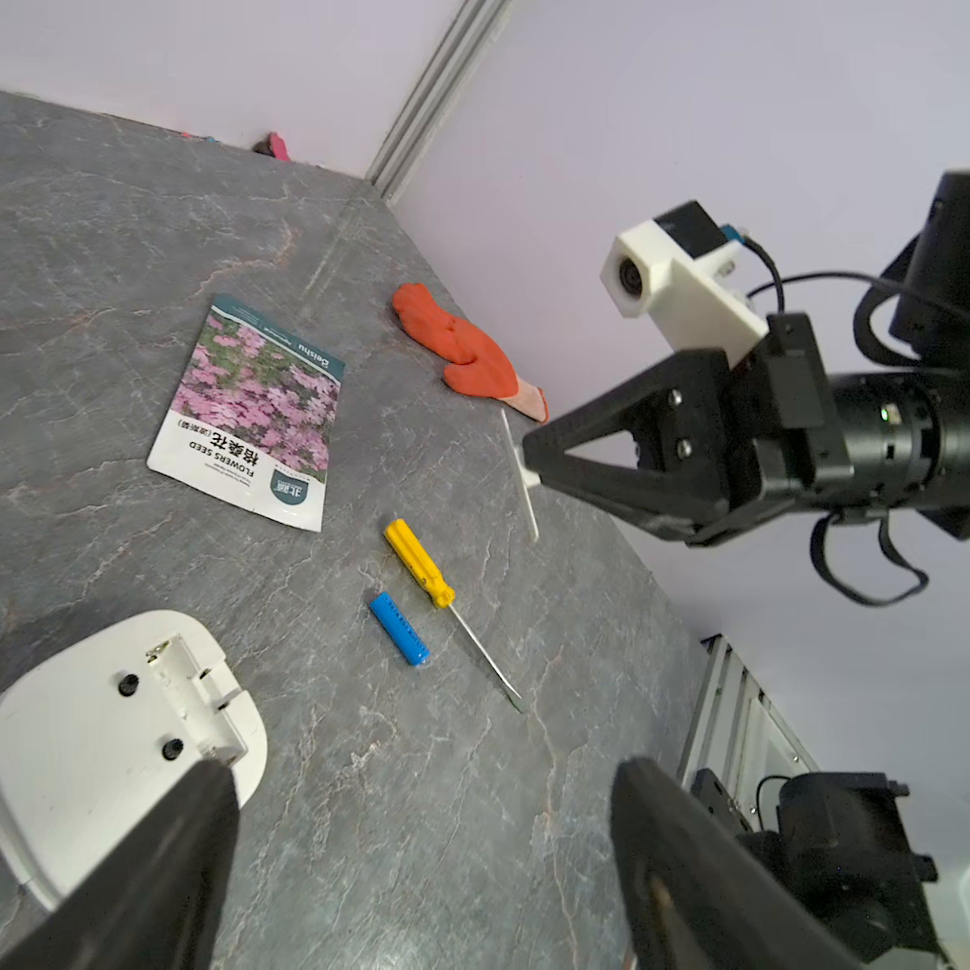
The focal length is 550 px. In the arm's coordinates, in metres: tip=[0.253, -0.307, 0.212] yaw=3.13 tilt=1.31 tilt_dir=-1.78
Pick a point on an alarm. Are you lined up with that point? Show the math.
Alarm: at (102, 740)
Where the gripper would land, going straight down: (121, 929)
Error right in the picture ≈ -0.035 m
Error up in the picture ≈ 0.047 m
Picture right, in the arm's axes = (cos(yaw), sin(yaw)) = (cos(3.13), sin(3.13)) = (-1.000, 0.012)
Picture up, in the arm's axes = (-sin(yaw), cos(yaw)) = (-0.012, -1.000)
Move = error right * picture right + error up * picture up = -0.035 * (-1.000, 0.012) + 0.047 * (-0.012, -1.000) = (0.034, -0.047) m
Target = tip + move = (0.253, -0.307) + (0.034, -0.047) = (0.287, -0.354) m
Length of the move = sqrt(0.034^2 + (-0.047)^2) = 0.058 m
Lined up (within 0.02 m)? 0.058 >= 0.02, so no
